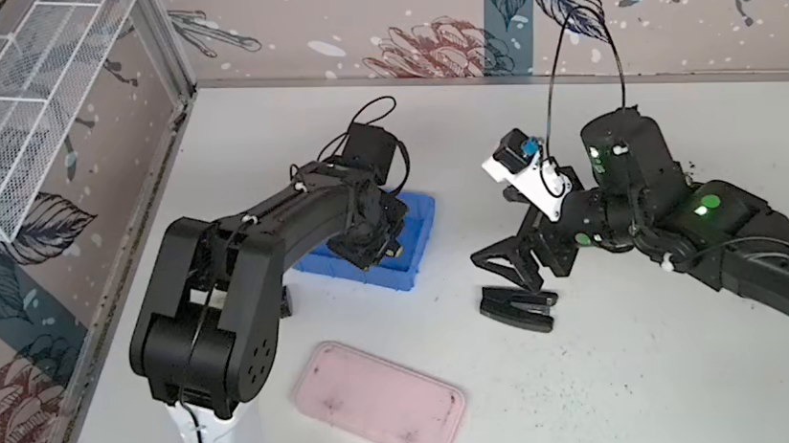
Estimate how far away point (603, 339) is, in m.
0.926
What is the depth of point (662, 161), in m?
0.612
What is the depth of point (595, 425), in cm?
85.9
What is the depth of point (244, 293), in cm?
52.2
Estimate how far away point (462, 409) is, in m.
0.847
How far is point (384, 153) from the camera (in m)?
0.843
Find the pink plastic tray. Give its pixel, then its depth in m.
(342, 387), 0.874 m
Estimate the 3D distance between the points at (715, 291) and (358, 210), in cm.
36.9
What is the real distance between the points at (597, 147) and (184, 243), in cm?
35.0
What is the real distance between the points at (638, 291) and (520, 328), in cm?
17.3
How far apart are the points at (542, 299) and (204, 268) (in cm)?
50.0
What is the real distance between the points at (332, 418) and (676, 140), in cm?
67.6
